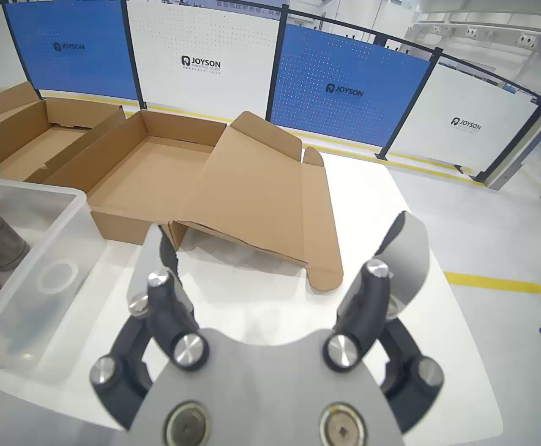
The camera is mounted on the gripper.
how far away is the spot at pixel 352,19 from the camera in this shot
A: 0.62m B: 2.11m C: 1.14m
B
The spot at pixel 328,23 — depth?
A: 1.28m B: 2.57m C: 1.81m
C
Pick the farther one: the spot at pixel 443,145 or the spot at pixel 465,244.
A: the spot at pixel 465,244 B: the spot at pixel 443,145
B
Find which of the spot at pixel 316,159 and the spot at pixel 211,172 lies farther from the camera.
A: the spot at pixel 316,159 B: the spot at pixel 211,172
A
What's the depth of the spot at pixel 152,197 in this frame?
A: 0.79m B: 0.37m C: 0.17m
B
